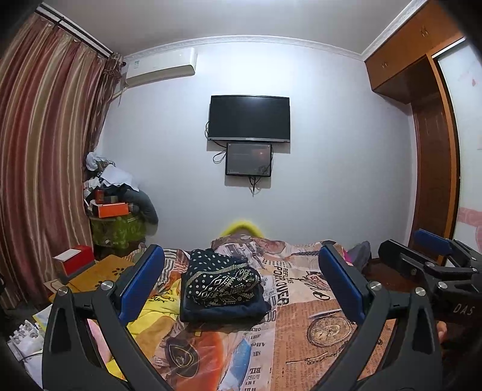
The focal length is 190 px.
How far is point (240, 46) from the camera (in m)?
1.52
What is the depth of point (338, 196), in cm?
162.8
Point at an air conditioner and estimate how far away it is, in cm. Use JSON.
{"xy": [161, 68], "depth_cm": 144.6}
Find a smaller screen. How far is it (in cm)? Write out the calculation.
Position in the image: (248, 158)
Edges: (225, 159), (272, 161)
Span in the image = sqrt((272 - 225)**2 + (161 - 159)**2) = 47 px
Real span ~ 40.1 cm
Distance = focal length * real span / span in the image = 190 * 40.1 / 47 = 162.1 cm
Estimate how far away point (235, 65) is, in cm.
154.2
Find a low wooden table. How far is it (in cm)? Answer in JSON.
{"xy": [99, 272], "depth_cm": 63.0}
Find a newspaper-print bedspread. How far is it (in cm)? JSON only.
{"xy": [316, 316], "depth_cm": 42.2}
